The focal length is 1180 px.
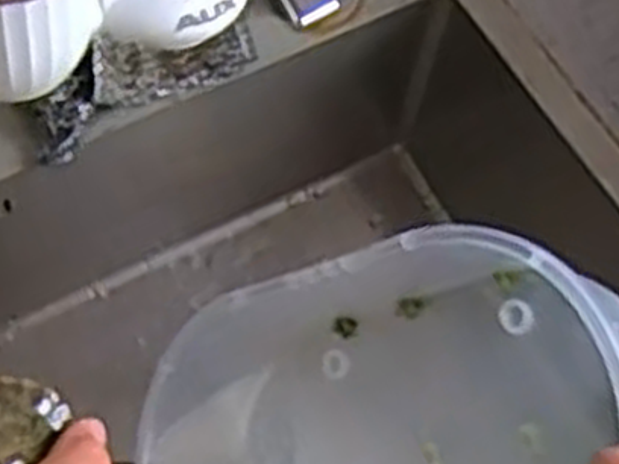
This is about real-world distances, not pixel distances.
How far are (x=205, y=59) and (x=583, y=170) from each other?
22.0cm

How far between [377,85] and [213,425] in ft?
1.009

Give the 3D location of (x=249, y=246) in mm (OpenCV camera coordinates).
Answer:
(-41, 10, 814)

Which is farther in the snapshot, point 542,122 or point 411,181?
point 411,181

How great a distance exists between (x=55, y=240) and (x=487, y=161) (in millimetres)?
318

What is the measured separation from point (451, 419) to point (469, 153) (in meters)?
0.174

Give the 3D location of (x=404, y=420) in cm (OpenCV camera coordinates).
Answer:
(5.4, 10.8, 70.2)

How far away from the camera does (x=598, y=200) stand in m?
0.671

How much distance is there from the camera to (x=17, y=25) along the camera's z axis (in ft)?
1.129

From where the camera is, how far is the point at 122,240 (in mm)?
865

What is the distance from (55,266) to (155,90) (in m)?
0.240

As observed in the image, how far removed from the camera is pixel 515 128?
71.1cm

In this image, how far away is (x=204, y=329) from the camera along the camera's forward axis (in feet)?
2.350

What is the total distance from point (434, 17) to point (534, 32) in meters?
0.063

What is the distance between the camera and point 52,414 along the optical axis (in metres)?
0.455

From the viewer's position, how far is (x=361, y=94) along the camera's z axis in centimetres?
89.7

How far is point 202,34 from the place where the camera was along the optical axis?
38.5 centimetres

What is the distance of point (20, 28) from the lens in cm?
34.5

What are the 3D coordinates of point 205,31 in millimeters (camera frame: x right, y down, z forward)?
(-34, -66, 385)

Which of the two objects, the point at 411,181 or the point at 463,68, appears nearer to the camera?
the point at 463,68
